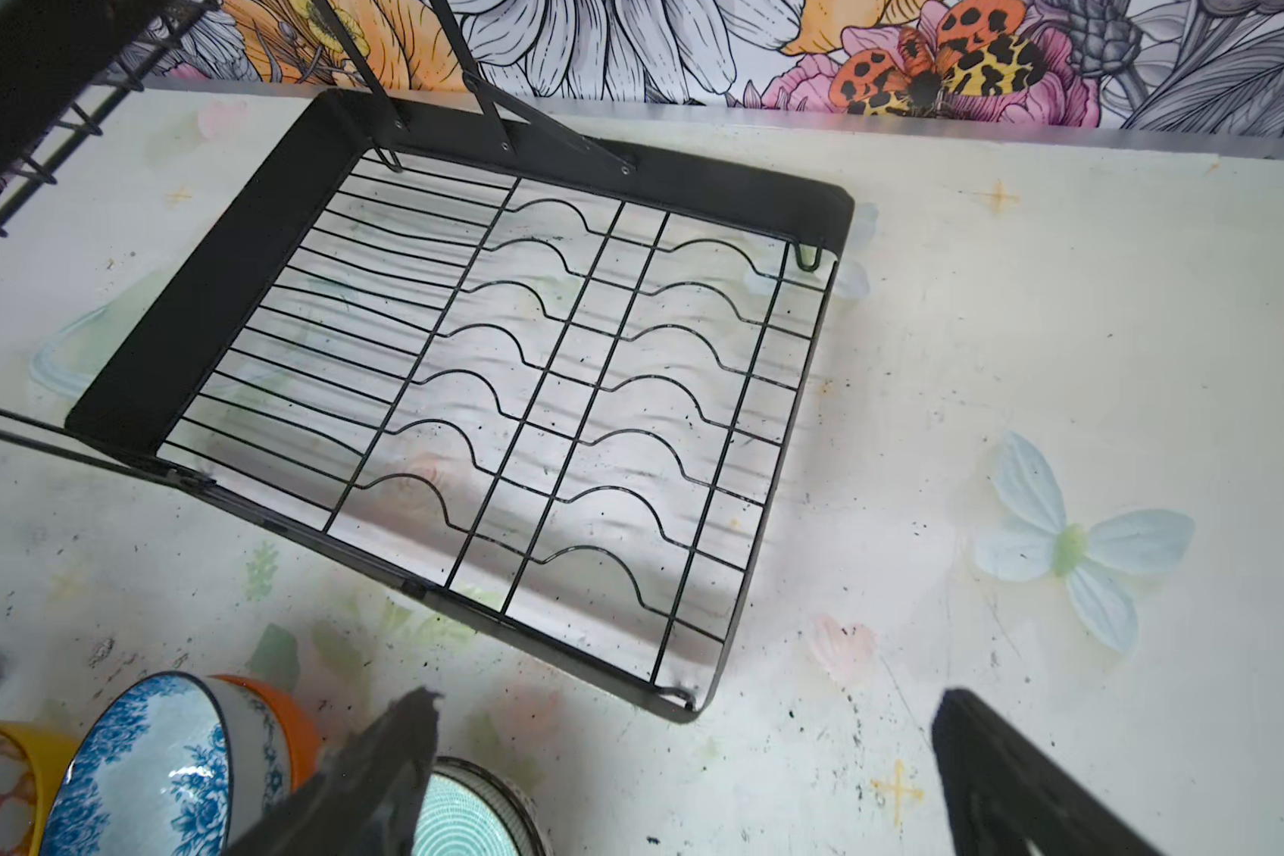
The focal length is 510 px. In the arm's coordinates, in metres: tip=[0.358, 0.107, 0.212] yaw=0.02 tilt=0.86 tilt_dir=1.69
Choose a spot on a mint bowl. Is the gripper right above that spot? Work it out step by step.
Mint bowl: at (461, 821)
Going straight down, the gripper lands at: (725, 674)
Gap right in the image ≈ -0.105 m
Gap up in the image ≈ -0.047 m
Image right, in the arm's axes = (cos(yaw), sin(yaw)) = (cos(0.02), sin(0.02)) = (1.000, 0.020)
Image up, in the arm's axes = (-sin(yaw), cos(yaw)) = (-0.020, 1.000)
Move = gap right * image right + gap up * image up = -0.105 * (1.000, 0.020) + (-0.047) * (-0.020, 1.000) = (-0.104, -0.049) m
Goal = tip + move = (0.358, 0.107) + (-0.104, -0.049) = (0.254, 0.058) m
Distance to move = sqrt((-0.104)^2 + (-0.049)^2) = 0.115 m
Lined up (within 0.02 m)? 0.115 >= 0.02, so no
